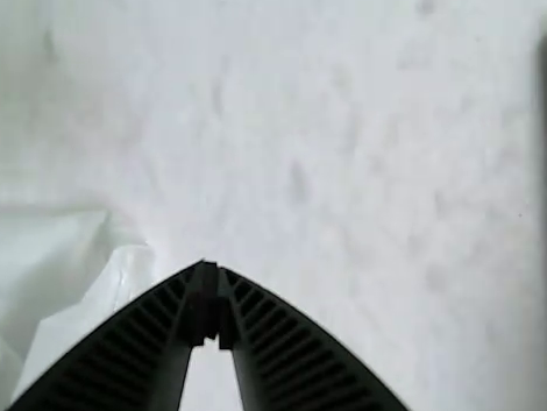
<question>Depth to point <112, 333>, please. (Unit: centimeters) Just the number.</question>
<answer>10.2</answer>
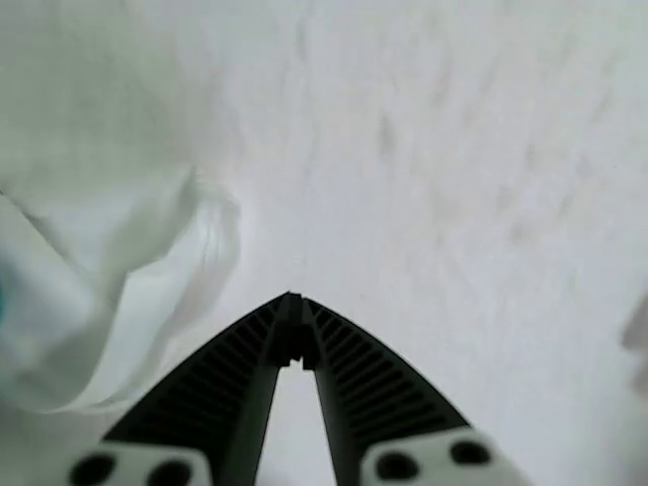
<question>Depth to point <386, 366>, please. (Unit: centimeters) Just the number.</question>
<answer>10.2</answer>
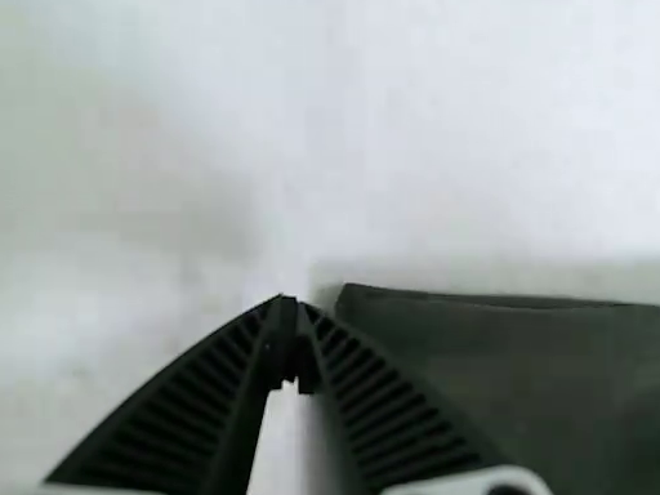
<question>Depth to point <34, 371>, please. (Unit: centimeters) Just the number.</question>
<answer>14.7</answer>
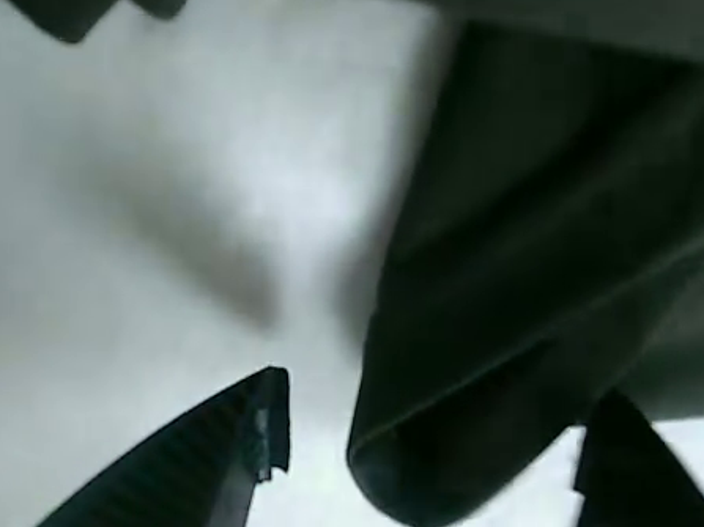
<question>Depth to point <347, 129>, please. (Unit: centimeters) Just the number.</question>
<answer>10.3</answer>
